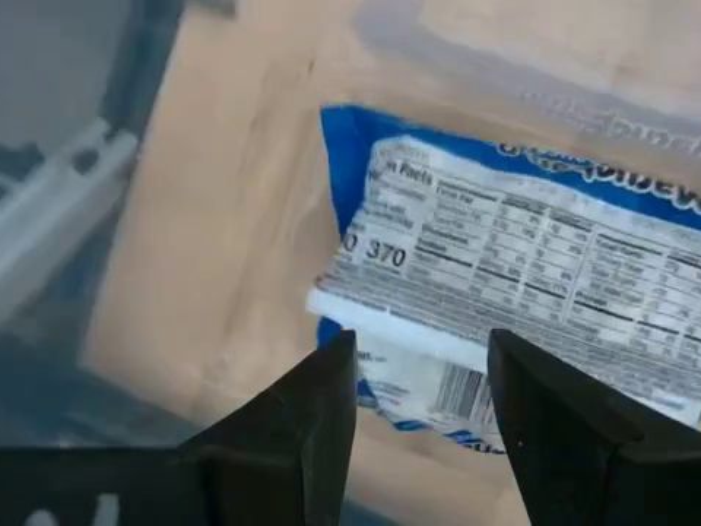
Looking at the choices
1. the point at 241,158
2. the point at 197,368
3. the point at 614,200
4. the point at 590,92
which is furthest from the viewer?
the point at 197,368

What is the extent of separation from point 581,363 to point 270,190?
0.12 m

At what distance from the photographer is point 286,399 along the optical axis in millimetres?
71

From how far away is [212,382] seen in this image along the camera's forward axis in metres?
0.21

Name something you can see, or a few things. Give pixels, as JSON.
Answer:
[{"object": "blue packet", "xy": [564, 314]}]

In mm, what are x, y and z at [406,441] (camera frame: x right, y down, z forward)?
(24, 74, 194)

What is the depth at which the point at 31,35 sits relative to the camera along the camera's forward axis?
0.19 m

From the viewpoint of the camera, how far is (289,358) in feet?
0.65

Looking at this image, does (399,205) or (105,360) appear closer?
(399,205)

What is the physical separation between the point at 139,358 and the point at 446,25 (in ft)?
0.60

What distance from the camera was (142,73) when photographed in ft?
0.60

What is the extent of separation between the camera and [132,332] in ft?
0.69

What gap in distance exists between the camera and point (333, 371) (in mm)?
82

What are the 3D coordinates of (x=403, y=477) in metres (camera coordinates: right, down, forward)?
(0.023, 0.090, 0.198)

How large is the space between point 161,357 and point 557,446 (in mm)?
180

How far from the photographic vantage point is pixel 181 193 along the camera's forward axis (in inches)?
7.51

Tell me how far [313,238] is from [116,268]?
0.285 feet

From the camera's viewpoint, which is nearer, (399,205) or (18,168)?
(399,205)
